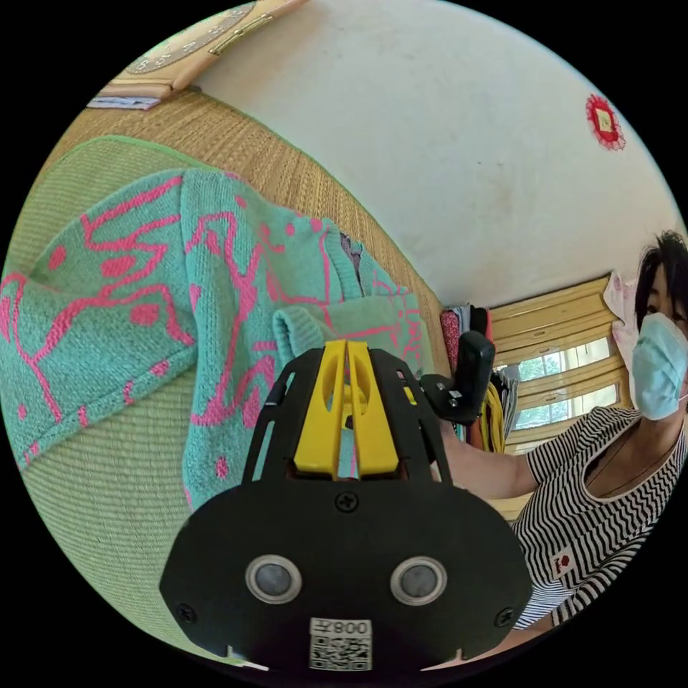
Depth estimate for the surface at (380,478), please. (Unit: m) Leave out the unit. 0.061
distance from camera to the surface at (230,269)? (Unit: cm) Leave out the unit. 14.4
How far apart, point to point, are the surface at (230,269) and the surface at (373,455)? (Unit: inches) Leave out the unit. 6.6
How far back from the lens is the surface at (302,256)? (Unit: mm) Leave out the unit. 247
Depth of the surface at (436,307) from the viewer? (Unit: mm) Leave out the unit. 1006
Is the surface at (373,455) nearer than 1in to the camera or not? no
